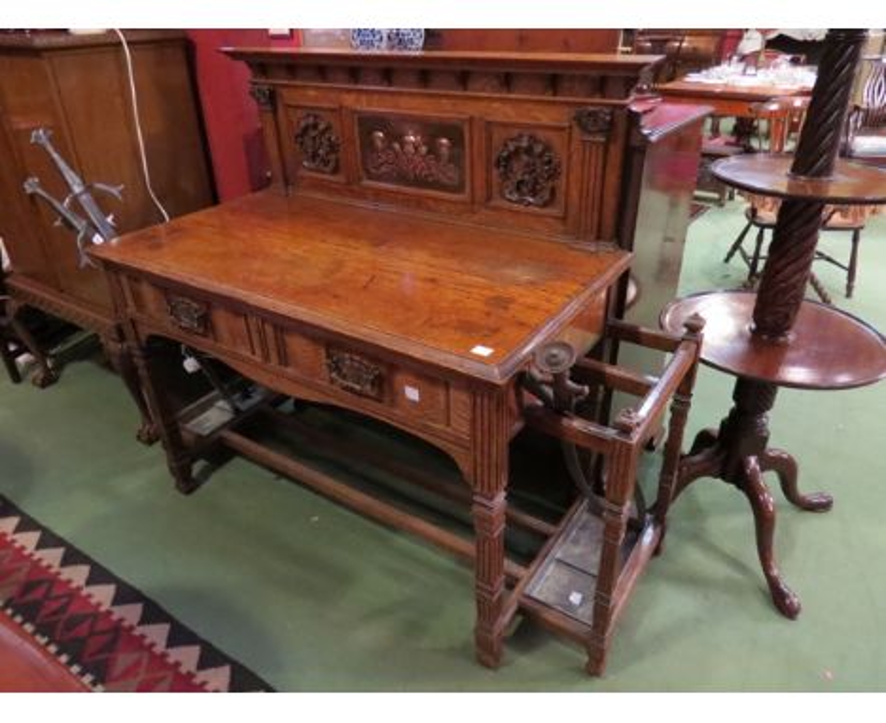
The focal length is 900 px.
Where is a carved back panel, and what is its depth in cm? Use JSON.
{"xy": [455, 133], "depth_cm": 259.8}
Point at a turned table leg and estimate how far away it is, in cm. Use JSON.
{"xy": [489, 521], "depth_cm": 220.8}
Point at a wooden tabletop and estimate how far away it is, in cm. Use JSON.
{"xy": [379, 273], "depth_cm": 239.8}
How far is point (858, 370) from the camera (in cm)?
238.3
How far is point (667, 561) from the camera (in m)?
2.85
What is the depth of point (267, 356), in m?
2.43
